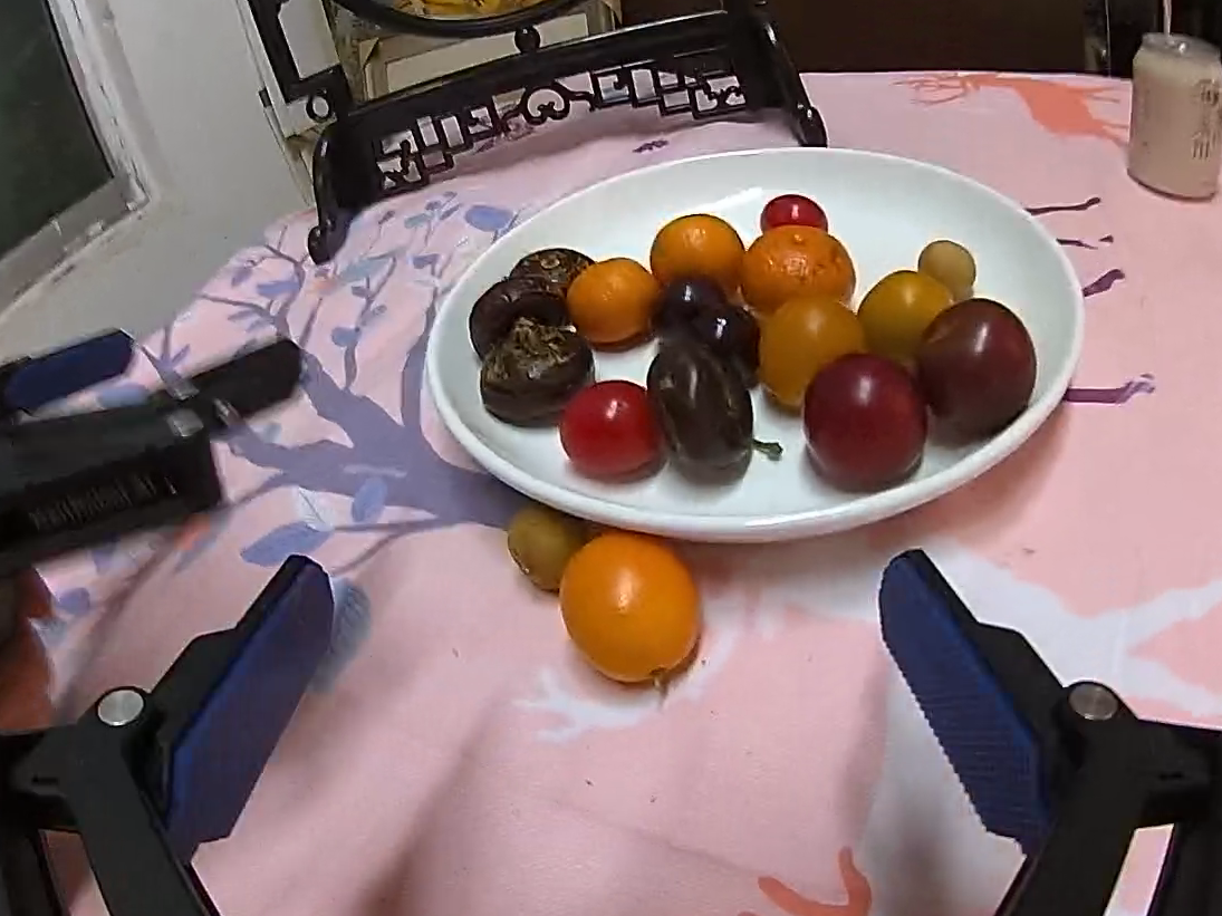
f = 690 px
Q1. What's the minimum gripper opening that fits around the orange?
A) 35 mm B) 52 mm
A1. A

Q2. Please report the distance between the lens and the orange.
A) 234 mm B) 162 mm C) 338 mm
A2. B

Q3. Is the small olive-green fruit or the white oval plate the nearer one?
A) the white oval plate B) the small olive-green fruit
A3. B

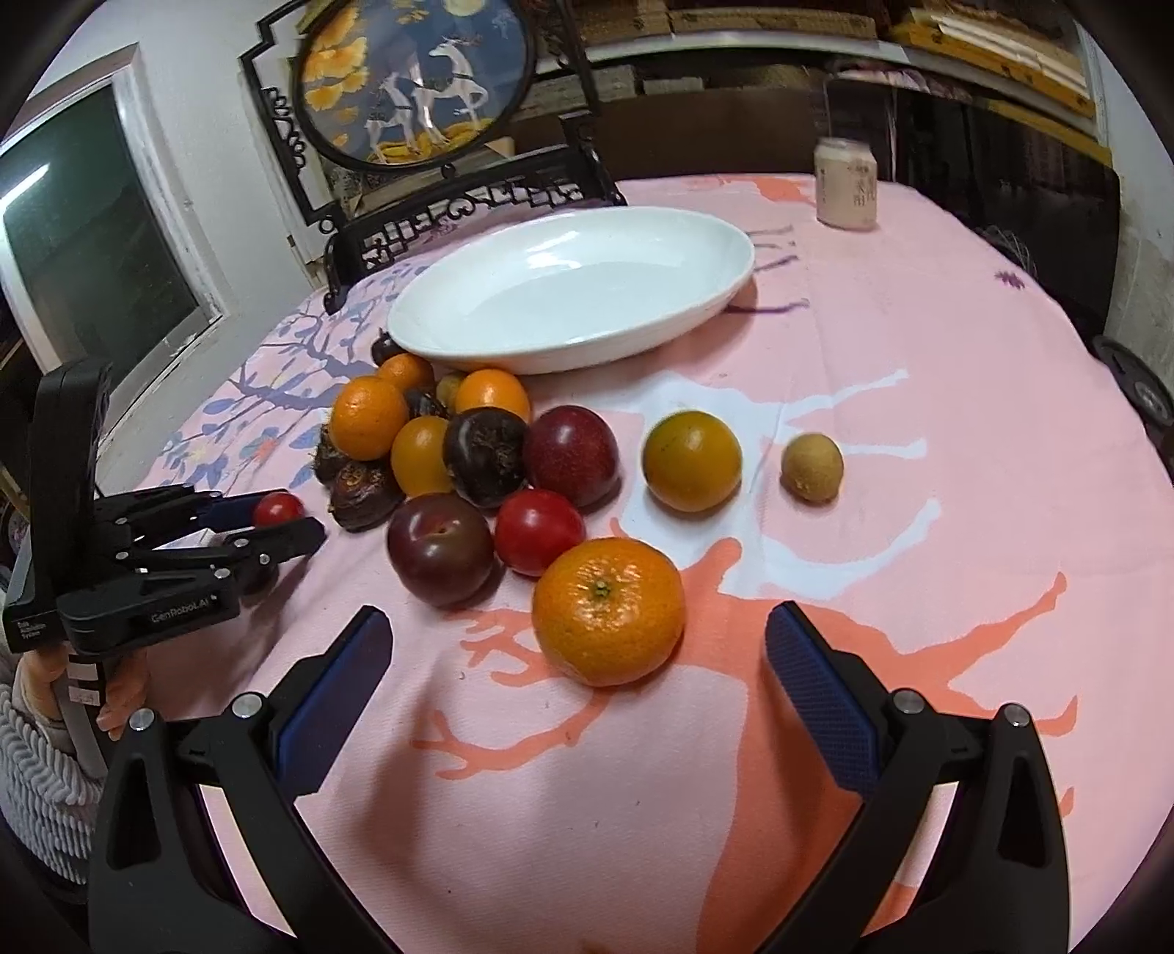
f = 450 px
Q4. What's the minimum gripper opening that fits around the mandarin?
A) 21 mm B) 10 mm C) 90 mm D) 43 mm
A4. D

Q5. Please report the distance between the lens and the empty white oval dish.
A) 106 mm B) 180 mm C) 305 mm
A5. C

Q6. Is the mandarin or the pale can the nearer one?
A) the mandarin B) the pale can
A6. A

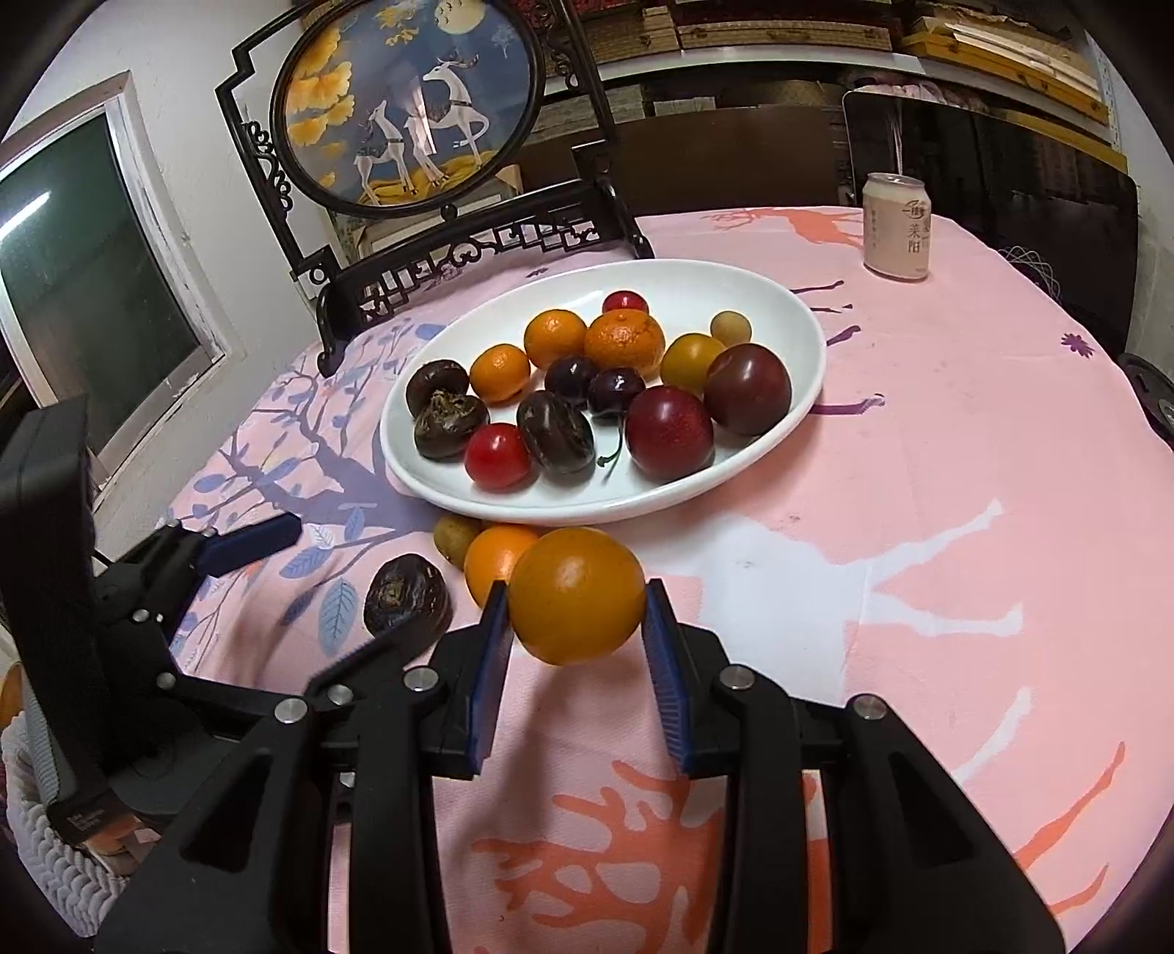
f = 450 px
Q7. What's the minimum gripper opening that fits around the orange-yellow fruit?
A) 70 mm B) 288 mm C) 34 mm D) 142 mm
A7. C

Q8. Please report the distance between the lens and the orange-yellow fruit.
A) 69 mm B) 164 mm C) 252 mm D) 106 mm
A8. D

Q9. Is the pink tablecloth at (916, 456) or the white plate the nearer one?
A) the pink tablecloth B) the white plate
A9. A

